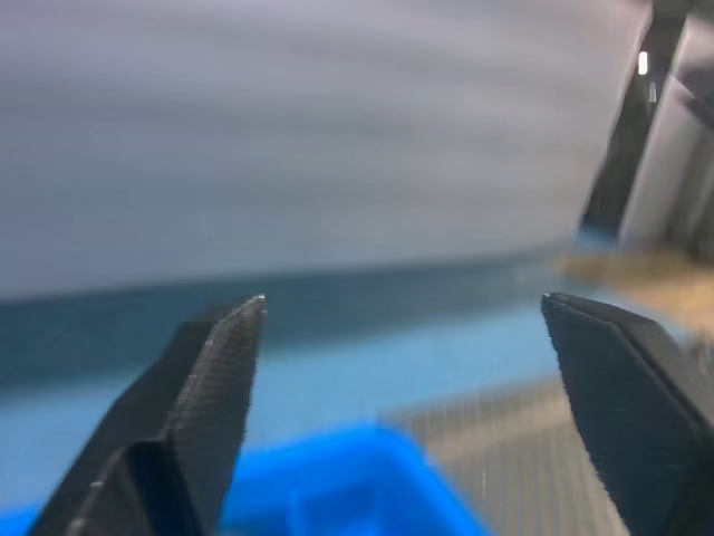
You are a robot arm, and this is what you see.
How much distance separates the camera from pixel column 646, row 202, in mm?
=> 885
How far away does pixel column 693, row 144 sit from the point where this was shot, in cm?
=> 86.7
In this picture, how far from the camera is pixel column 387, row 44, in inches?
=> 18.6
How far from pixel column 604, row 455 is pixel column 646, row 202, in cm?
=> 99.3
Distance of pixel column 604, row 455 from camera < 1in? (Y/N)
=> N.
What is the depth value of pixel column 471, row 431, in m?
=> 0.313
